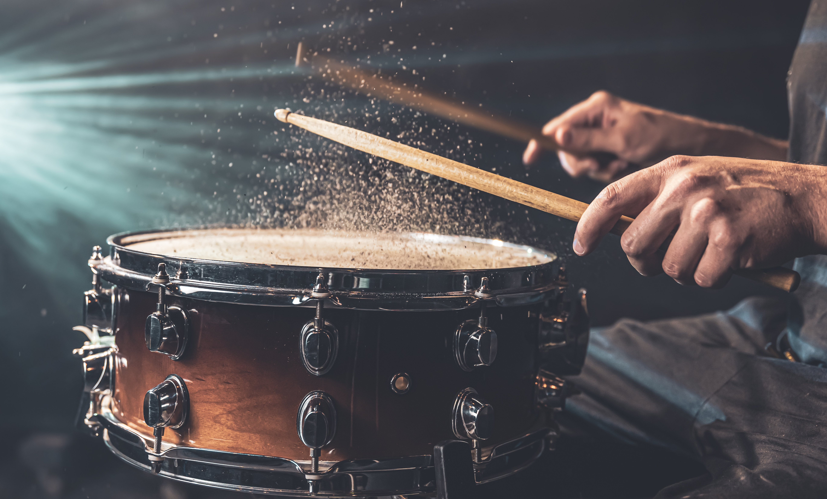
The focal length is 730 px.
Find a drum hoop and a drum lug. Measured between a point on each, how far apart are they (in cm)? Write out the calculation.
Drum hoop: pixel (336, 279), depth ≈ 53.7 cm
Drum lug: pixel (164, 412), depth ≈ 55.8 cm
Gap in the image plane ≈ 16.8 cm
Depth gap = 55.8 - 53.7 = 2.1 cm
Total distance = sqrt(gap in the image plane^2 + depth gap^2) = sqrt(16.8^2 + 2.1^2) = 16.9 cm
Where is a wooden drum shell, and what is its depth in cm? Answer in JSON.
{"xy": [360, 379], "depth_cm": 55.2}
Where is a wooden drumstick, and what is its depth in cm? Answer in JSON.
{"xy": [490, 184], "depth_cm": 58.1}
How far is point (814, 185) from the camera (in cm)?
54.9
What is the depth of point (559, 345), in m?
0.67
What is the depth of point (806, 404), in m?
0.66
